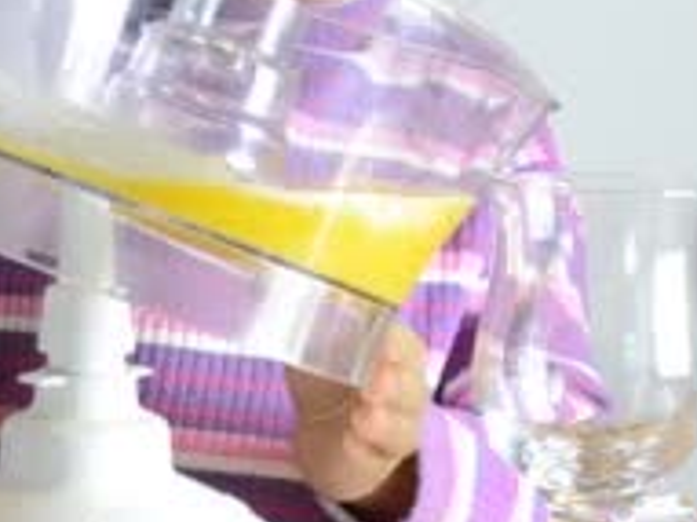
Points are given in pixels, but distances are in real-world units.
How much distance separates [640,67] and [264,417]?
1.75 feet

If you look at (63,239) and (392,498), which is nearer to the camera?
(63,239)

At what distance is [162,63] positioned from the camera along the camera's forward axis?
714 millimetres

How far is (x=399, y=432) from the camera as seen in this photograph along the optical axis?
938 mm

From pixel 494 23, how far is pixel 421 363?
75 centimetres

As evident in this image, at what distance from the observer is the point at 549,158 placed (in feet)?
4.53

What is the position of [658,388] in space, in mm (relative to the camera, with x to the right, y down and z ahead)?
(94, 39, 802)

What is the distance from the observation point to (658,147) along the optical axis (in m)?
1.67

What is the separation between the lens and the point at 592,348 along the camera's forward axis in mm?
797

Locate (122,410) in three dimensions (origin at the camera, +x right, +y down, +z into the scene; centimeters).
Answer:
(-7, 5, 81)

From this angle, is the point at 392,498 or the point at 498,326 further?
the point at 392,498

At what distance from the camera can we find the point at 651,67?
1.67 m

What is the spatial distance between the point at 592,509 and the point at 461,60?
0.19 metres

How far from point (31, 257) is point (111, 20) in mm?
128

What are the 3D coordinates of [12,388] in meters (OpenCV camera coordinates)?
(-0.16, 0.06, 1.24)

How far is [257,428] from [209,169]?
0.50m

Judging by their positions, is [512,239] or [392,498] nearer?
[512,239]

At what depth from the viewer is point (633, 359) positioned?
796 millimetres

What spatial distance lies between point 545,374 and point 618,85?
2.89 feet

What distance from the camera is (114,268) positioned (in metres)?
0.80

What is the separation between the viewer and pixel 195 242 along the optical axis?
752 mm
